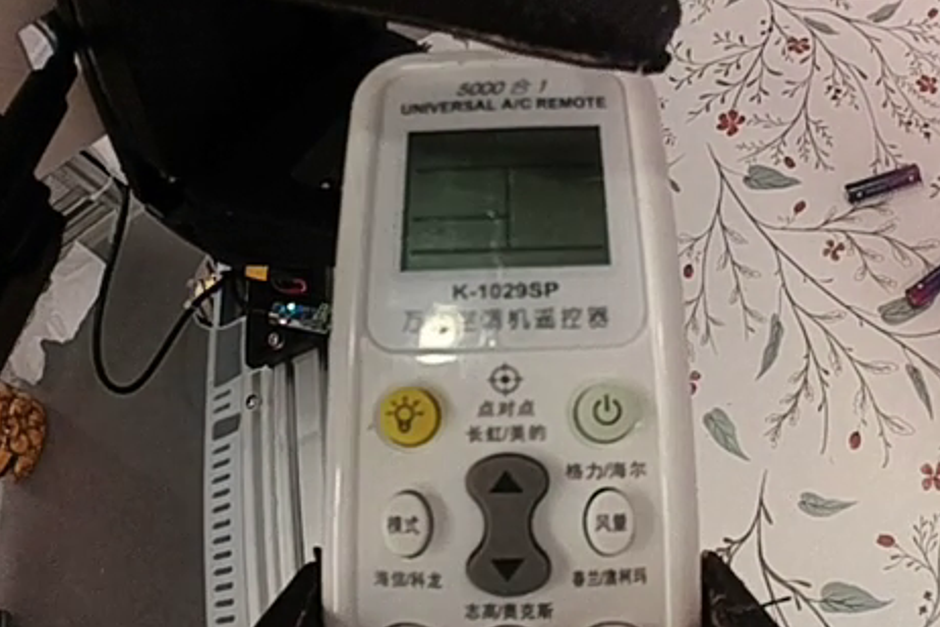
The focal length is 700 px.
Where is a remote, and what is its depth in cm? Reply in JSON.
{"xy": [509, 560], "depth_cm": 7.8}
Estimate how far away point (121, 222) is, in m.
0.656
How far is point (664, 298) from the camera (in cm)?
9.1
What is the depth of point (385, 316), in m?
0.092
